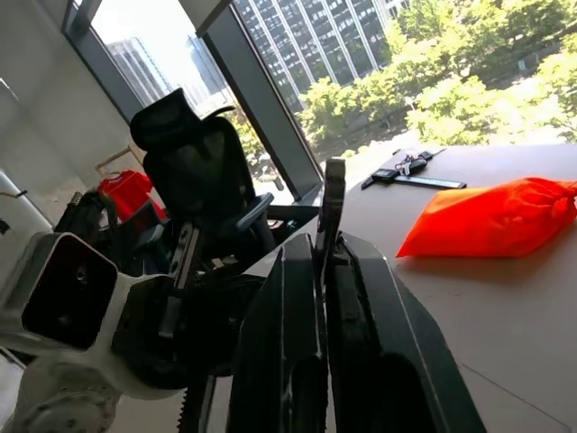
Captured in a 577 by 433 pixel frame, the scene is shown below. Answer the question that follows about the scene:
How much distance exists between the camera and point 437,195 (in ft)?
1.660

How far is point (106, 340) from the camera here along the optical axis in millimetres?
170

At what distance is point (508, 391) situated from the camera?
0.960 ft

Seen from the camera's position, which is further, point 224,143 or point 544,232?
point 224,143

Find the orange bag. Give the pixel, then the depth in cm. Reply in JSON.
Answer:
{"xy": [490, 216], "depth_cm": 39.7}

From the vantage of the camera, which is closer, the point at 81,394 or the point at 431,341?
the point at 431,341

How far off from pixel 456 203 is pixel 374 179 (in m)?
0.313

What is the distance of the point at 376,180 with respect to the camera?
73.5 cm

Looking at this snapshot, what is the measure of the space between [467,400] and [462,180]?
1.920 ft

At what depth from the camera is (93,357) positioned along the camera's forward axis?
16.6cm

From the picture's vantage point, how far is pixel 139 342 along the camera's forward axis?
0.173 m

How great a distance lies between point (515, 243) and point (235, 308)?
0.340 meters

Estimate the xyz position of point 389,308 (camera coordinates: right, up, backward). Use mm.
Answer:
(19, -15, -66)

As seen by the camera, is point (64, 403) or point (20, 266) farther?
point (64, 403)

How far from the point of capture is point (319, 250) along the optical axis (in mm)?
81

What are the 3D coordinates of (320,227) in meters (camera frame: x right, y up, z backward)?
(0.007, -0.001, -0.081)

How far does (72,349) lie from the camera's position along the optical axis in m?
0.157

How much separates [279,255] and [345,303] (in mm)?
20
